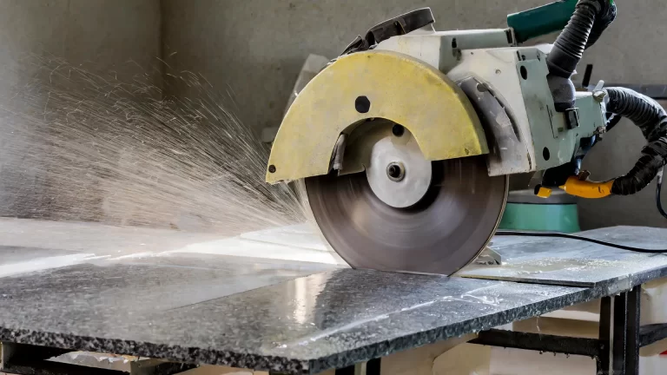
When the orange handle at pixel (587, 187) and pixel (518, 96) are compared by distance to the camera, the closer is pixel (518, 96).
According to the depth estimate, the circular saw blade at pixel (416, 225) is 6 feet from the camera.
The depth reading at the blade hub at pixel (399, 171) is 6 feet.
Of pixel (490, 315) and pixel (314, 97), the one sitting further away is pixel (314, 97).
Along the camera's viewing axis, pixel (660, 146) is 7 feet out.
